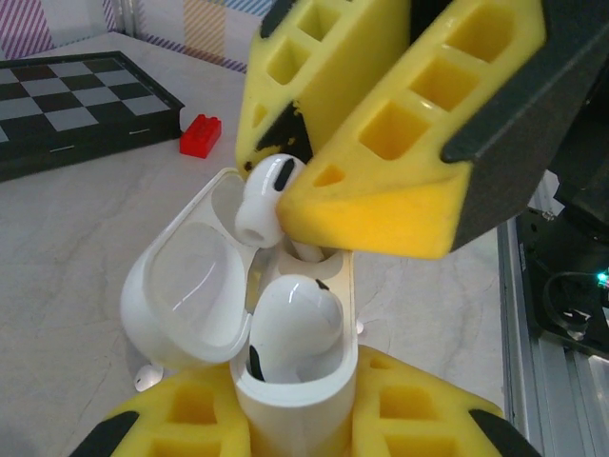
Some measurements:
vertically in the picture, does the charging case at (185, 316) go down or up to reach the red block at (202, 135)?
A) down
B) up
B
With respect to the red block at (202, 135), does the seated earbud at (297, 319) appear down or up in the frame?
A) up
B) down
B
To place the charging case at (185, 316) at the seated earbud, which direction across the image would it travel, left or right?
A) right
B) left
A
Tell me whether the red block at (202, 135) is left or right of the seated earbud in the image.
A) left
B) right
A
Hey, can you tell me if the red block at (202, 135) is narrower than 2 cm?
A) No
B) Yes
A
